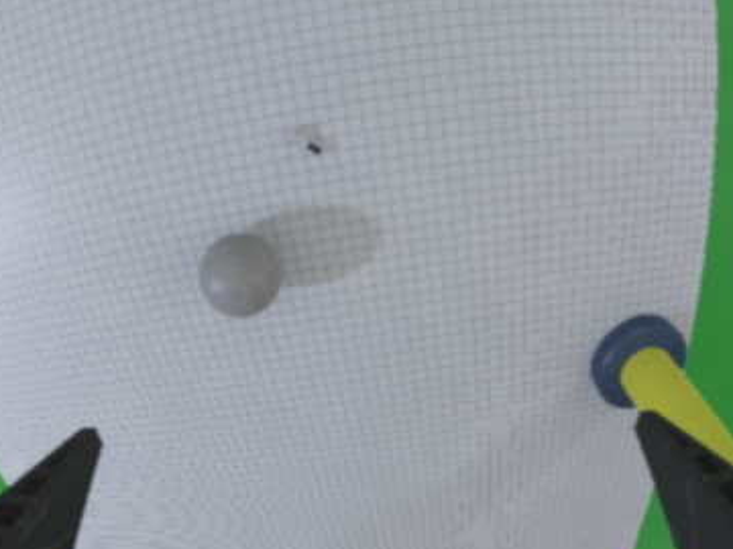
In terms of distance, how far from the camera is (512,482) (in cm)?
49.1

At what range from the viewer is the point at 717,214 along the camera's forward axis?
1053 mm

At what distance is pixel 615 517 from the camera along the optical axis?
1.743 ft

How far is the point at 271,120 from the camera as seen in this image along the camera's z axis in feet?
1.104

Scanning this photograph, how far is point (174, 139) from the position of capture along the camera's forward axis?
338 millimetres

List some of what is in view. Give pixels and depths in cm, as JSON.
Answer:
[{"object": "bolt", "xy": [304, 141], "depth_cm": 33.6}, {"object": "ball", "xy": [241, 275], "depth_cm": 32.4}]

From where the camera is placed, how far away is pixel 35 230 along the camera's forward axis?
35.8cm

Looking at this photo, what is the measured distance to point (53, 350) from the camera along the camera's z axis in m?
0.405

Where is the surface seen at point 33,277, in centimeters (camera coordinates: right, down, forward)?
(-26.6, -0.1, 37.5)

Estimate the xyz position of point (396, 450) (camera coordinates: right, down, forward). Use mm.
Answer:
(26, 157, 463)

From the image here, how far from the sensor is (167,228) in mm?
365

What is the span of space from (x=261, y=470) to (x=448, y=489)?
18.1cm
